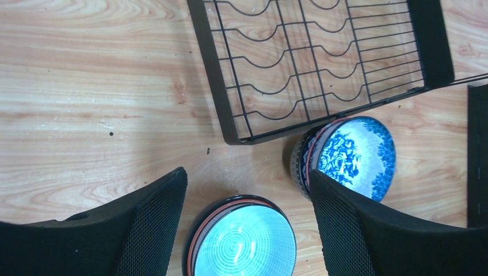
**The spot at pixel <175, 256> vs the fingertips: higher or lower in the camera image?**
The spot at pixel <175, 256> is lower in the camera image.

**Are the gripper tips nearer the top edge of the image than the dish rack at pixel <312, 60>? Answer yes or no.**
No.

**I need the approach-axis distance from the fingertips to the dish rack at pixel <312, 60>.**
The dish rack at pixel <312, 60>: 10.3 inches.

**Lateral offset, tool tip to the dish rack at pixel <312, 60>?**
For the dish rack at pixel <312, 60>: 3.7 inches to the right.

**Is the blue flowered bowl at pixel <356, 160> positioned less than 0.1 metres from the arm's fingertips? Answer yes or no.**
no

